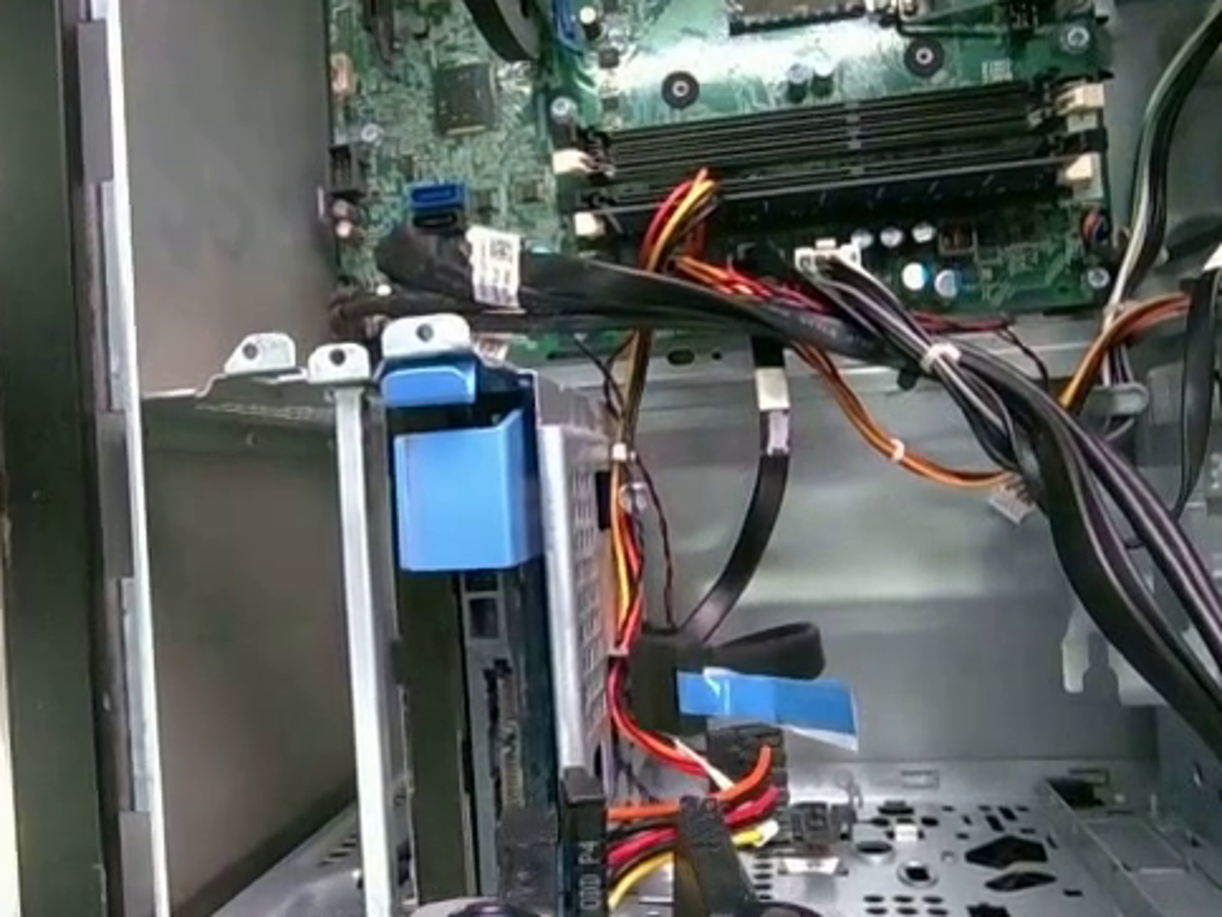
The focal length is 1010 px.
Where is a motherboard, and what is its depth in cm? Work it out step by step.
Position in the image: (852, 29)
Edges: (332, 78), (1099, 78)
Span in the image = 1099 - 332 = 767 px
True span: about 24.0 cm
Depth = focal length * true span / span in the image = 1010 * 24.0 / 767 = 31.6 cm
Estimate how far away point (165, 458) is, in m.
0.237
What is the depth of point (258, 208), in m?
0.292
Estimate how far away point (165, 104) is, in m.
0.247
